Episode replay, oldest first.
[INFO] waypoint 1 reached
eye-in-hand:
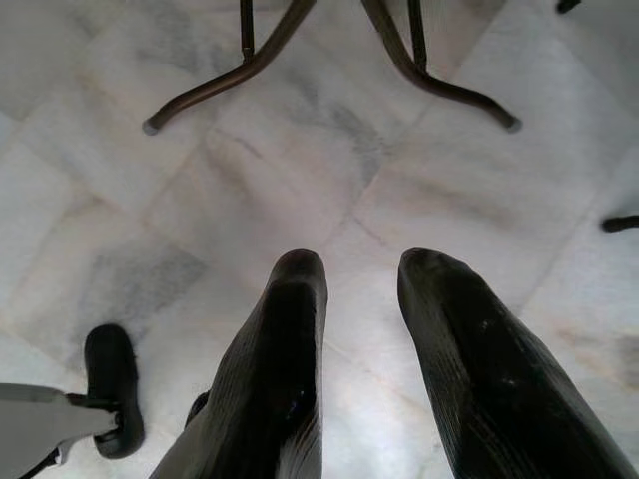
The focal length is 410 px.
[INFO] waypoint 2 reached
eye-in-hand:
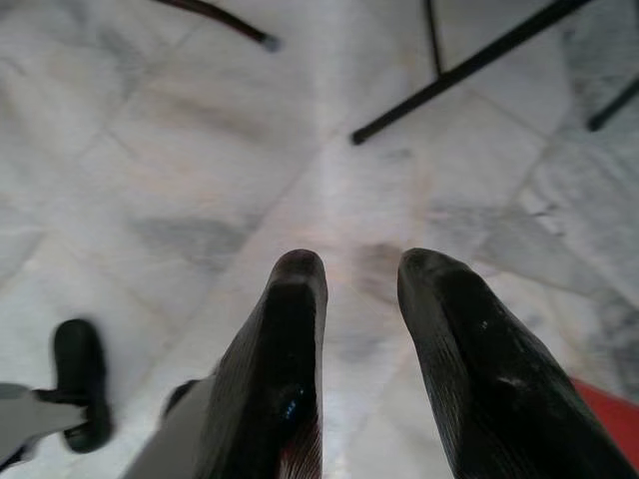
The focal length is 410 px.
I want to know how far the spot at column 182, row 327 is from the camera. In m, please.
I'd estimate 0.642 metres.
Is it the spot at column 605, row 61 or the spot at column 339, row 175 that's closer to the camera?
The spot at column 339, row 175 is nearer.
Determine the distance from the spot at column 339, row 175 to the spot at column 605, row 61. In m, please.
Around 0.651 metres, point to point.
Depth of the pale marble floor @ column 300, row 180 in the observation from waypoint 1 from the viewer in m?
0.685 metres or so.
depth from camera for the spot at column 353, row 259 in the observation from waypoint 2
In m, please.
Around 0.673 metres.
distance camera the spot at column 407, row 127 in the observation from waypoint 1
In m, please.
It's 0.706 metres away.
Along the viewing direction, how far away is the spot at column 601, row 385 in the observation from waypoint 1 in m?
0.651 metres.
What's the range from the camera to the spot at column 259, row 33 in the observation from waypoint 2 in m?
It's 0.725 metres away.
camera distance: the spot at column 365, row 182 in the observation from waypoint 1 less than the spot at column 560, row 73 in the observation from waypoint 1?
yes
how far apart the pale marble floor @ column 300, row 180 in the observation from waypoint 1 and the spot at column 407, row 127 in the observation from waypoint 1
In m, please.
The distance is about 0.213 metres.
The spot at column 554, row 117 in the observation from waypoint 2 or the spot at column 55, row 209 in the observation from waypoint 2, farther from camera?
The spot at column 554, row 117 in the observation from waypoint 2 is the farther one.
